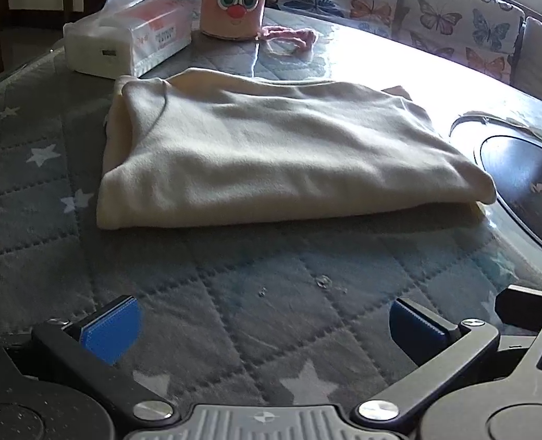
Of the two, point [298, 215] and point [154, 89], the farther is point [154, 89].
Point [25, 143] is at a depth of 24.3 cm.
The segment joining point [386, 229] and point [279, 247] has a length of 7.3 cm.
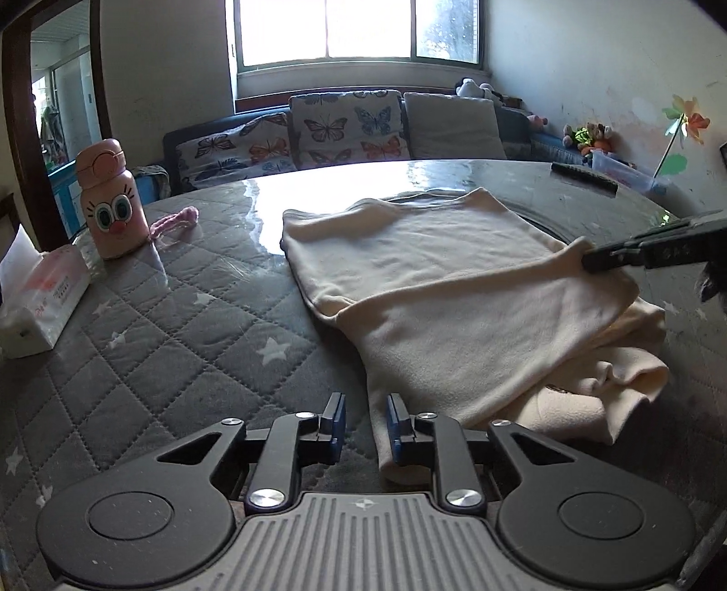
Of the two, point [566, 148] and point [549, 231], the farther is point [566, 148].
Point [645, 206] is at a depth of 50.7 cm.
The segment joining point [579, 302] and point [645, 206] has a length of 56.9 cm.
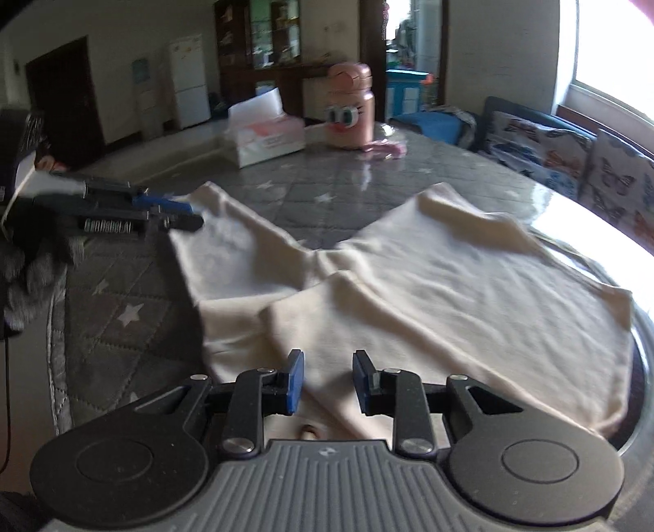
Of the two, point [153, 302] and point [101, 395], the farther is point [153, 302].
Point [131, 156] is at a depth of 314.9 cm.
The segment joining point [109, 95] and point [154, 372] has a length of 500.0 cm.
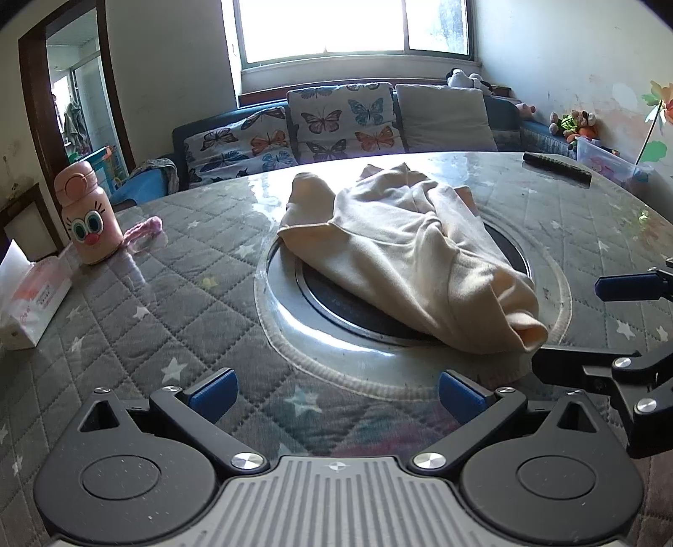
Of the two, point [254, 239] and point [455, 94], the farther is point [455, 94].
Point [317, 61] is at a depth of 196.4 cm.
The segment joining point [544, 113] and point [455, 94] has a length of 75.6 cm.
